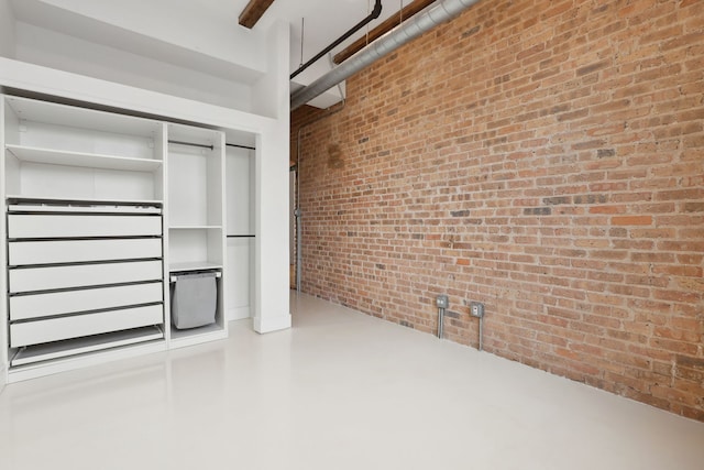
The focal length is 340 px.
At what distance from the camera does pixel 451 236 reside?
3.51 metres

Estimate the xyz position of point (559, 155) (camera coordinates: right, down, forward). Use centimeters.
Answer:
(164, -63, 265)

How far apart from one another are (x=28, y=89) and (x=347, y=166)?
3.38 meters

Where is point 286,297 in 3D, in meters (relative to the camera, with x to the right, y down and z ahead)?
(-0.79, 0.76, 4.06)

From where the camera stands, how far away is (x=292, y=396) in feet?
7.92

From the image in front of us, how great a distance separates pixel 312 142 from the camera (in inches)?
223

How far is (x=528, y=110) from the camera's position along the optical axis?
2.85 meters

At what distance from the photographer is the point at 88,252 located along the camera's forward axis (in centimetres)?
290

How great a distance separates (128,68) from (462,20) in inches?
140

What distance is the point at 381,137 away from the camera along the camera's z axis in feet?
14.2

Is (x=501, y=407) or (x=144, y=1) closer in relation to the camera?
(x=501, y=407)

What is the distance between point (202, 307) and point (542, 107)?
147 inches

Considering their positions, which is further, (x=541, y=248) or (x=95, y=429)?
(x=541, y=248)

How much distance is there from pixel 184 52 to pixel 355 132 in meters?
2.25

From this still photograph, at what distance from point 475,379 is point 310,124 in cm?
457

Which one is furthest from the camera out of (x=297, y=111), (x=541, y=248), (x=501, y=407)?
(x=297, y=111)

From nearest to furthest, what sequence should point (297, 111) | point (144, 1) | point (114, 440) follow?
point (114, 440)
point (144, 1)
point (297, 111)

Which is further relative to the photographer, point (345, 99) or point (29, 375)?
point (345, 99)

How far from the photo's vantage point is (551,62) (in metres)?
2.70

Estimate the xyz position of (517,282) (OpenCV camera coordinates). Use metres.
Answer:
(1.46, 0.42, 2.96)

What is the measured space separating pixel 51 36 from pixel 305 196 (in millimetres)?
3595

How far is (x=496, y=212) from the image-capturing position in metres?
3.09

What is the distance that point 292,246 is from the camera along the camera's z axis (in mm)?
6512
